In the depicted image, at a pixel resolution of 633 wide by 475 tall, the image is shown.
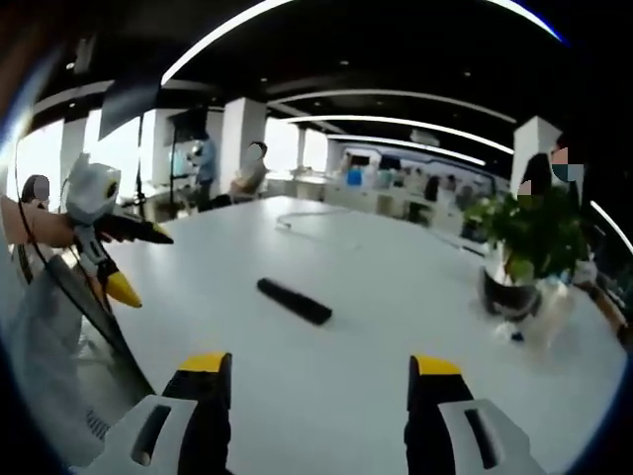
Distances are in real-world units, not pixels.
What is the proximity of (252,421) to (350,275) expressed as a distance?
13.73 inches

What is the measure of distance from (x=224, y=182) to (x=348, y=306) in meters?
3.662

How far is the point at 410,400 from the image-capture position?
2.77 inches

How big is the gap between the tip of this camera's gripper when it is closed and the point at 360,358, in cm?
15.0

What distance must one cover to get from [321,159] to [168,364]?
211.10 inches

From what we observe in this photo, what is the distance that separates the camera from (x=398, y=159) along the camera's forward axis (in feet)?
14.608

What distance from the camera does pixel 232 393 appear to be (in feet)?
0.589

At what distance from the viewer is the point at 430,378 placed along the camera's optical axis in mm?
75

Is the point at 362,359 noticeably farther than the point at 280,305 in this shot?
No

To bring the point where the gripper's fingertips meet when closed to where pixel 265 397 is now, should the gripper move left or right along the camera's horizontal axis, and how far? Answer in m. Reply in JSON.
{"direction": "left", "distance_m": 0.067}

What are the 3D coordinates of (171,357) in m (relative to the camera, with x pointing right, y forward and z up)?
(-0.189, 0.198, -0.134)

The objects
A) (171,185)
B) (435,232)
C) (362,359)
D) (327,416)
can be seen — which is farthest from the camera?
(171,185)

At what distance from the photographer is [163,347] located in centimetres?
20.7

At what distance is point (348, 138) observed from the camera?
4721 mm

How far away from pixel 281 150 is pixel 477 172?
15.446ft

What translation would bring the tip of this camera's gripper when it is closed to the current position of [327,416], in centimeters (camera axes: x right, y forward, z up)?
(-0.1, 4.2, -11.1)

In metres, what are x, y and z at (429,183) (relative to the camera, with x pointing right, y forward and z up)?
(1.715, 2.753, 1.084)

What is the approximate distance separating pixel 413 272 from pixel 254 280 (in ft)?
1.238

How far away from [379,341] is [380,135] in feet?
17.995

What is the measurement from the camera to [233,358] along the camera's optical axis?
0.737 ft

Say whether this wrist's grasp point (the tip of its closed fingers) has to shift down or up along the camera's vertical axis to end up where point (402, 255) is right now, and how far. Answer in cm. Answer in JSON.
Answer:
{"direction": "up", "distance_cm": 5.1}

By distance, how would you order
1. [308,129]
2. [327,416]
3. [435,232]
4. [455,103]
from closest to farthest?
[327,416] < [435,232] < [455,103] < [308,129]

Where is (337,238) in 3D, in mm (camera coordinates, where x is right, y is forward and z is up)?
(64, 665, 49)

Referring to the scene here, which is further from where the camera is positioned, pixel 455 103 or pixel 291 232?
pixel 455 103

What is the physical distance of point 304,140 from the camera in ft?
14.916

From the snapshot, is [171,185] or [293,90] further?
[293,90]

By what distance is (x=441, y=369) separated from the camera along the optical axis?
7.9cm
